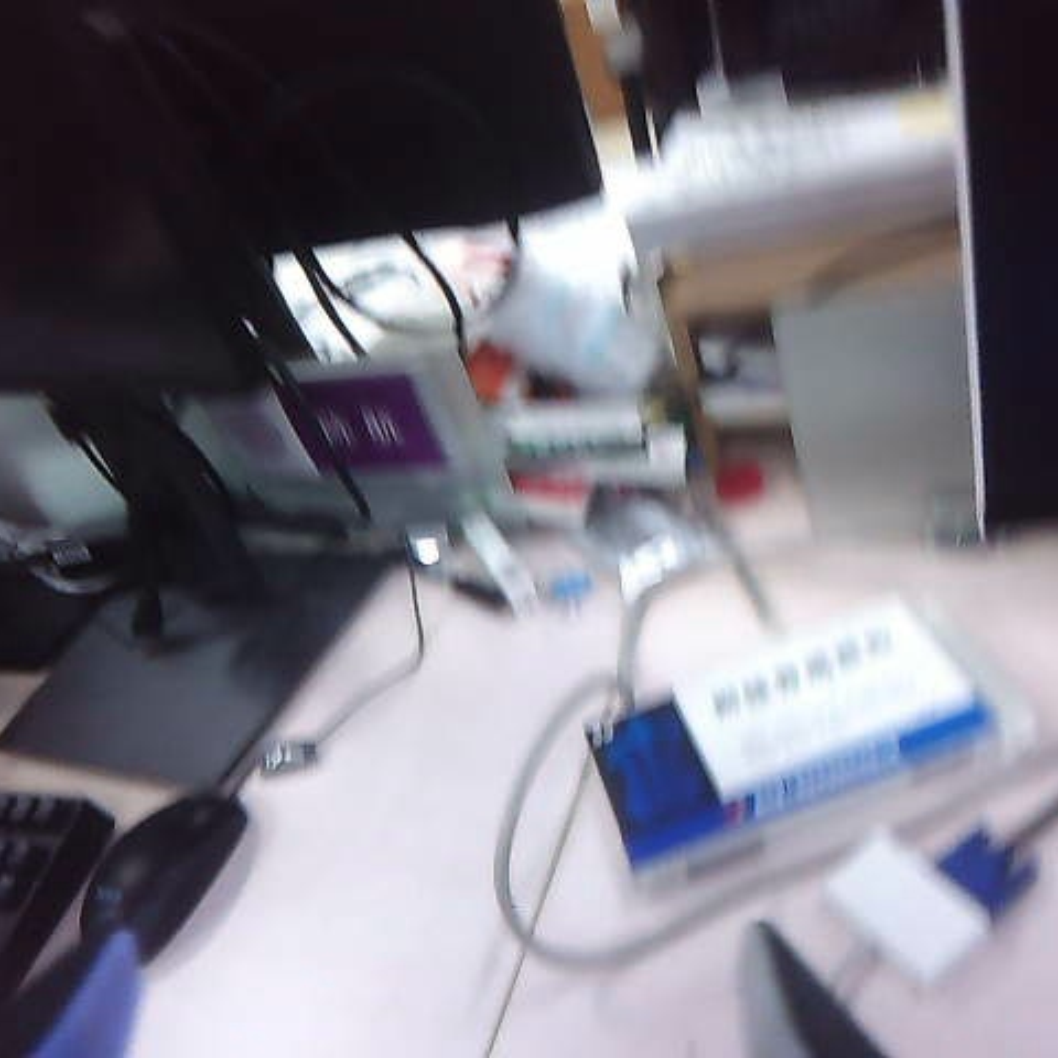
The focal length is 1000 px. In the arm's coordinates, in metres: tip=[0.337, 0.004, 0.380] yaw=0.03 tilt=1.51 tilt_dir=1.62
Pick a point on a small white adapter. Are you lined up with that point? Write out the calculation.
Small white adapter: at (904, 904)
Where the gripper would land if it went straight down: below the picture
Error right in the picture ≈ 0.077 m
Error up in the picture ≈ 0.219 m
Picture right, in the arm's axes = (cos(yaw), sin(yaw)) = (cos(0.03), sin(0.03)) = (1.000, 0.030)
Picture up, in the arm's axes = (-sin(yaw), cos(yaw)) = (-0.030, 1.000)
Move = error right × picture right + error up × picture up = 0.077 × (1.000, 0.030) + 0.219 × (-0.030, 1.000) = (0.070, 0.221) m
Goal = tip + move = (0.337, 0.004) + (0.070, 0.221) = (0.407, 0.225) m
Length of the move = √(0.070² + 0.221²) = 0.232 m
Lined up (within 0.02 m)? 0.232 ≥ 0.02, so no
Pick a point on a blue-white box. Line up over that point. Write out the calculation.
Blue-white box: at (799, 728)
Where the gripper would land if it went straight down: below the picture
Error right in the picture ≈ 0.054 m
Error up in the picture ≈ 0.315 m
Picture right, in the arm's axes = (cos(yaw), sin(yaw)) = (cos(0.03), sin(0.03)) = (1.000, 0.030)
Picture up, in the arm's axes = (-sin(yaw), cos(yaw)) = (-0.030, 1.000)
Move = error right × picture right + error up × picture up = 0.054 × (1.000, 0.030) + 0.315 × (-0.030, 1.000) = (0.045, 0.317) m
Goal = tip + move = (0.337, 0.004) + (0.045, 0.317) = (0.382, 0.321) m
Length of the move = √(0.045² + 0.317²) = 0.320 m
Lined up before the move (within 0.02 m)? 0.320 ≥ 0.02, so no
